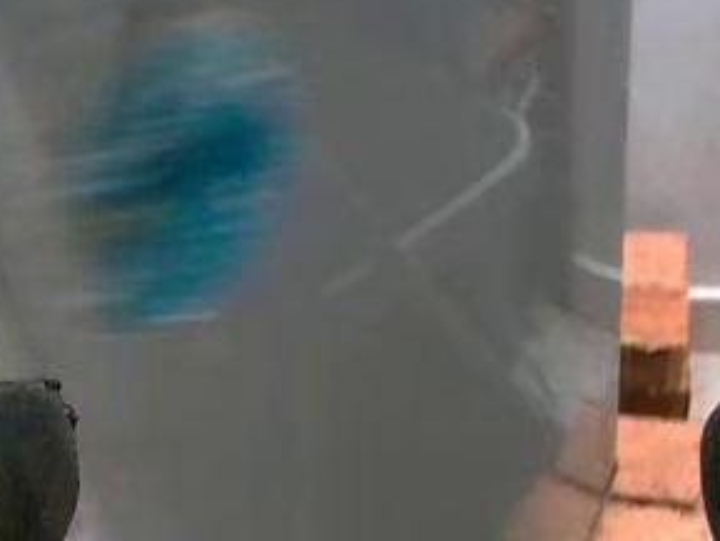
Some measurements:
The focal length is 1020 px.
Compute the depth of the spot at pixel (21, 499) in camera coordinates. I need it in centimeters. That's 8.3 cm.
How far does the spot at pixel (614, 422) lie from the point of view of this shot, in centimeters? 81.7 cm from the camera.
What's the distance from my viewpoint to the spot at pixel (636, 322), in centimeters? Maybe 96.3 cm.
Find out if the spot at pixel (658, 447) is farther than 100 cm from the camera no
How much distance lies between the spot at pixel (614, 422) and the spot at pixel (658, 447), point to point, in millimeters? About 73 mm, straight-line.
